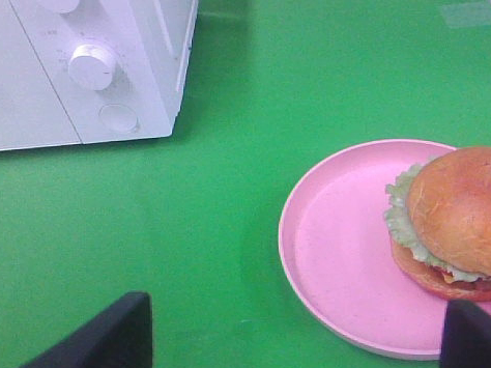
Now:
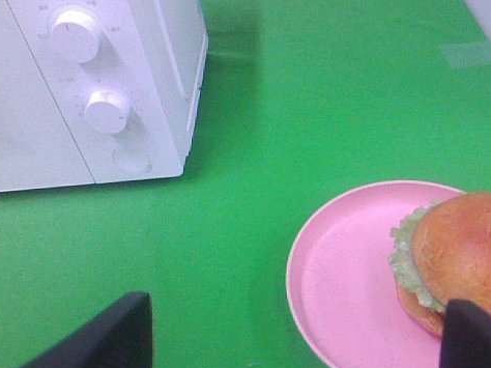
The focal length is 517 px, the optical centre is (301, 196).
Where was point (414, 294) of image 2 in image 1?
[409, 249]
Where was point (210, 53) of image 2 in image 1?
[201, 13]
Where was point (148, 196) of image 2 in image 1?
[138, 157]
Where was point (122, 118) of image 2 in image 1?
[108, 74]
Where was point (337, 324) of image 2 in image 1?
[330, 282]
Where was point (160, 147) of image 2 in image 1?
[148, 105]
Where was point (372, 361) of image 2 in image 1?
[366, 317]
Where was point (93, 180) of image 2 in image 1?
[80, 140]
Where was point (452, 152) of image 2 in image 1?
[449, 112]
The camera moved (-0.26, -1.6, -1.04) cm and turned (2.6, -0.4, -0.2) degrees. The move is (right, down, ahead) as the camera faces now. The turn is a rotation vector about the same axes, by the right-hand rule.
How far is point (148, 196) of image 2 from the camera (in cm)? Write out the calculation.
In image 1: (138, 157)
Lens distortion: small
With the camera's turn undone = (138, 157) rotated by (-2.6, 0.4, 0.2) degrees = (142, 180)
Parallax in y = 180 - 196 = -16 px
Pixels from centre = 180 - 196 = -16 px
Depth = (focal length * move down - pixels from centre * move ahead) / parallax = (517 * (-1.6) - (-16) * (-1.04)) / (-16) = (-827.2 - 16.64) / (-16) = -843.84 / (-16) = 52.7 cm
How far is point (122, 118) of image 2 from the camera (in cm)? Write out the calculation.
In image 1: (108, 74)
Lens distortion: small
With the camera's turn undone = (108, 74) rotated by (-2.6, 0.4, 0.2) degrees = (114, 98)
Parallax in y = 98 - 118 = -20 px
Pixels from centre = 98 - 196 = -98 px
Depth = (focal length * move down - pixels from centre * move ahead) / parallax = (517 * (-1.6) - (-98) * (-1.04)) / (-20) = (-827.2 - 101.92) / (-20) = -929.12 / (-20) = 46.5 cm
